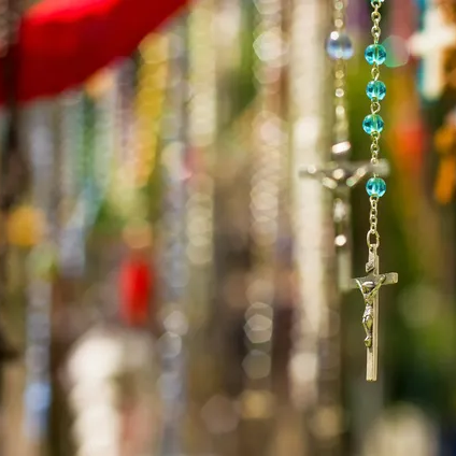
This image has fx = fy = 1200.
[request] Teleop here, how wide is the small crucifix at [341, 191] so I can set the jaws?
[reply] ~2.7 centimeters
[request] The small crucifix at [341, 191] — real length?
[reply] ~4.6 centimeters
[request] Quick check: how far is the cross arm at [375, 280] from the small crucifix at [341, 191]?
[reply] ~4.1 centimeters
